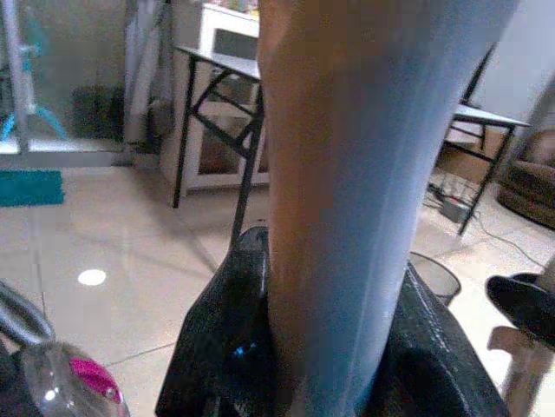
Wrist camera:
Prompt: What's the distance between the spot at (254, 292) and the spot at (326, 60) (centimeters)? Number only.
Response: 3.9

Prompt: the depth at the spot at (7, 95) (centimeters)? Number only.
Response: 138.3

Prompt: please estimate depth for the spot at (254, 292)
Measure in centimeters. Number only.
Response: 6.2

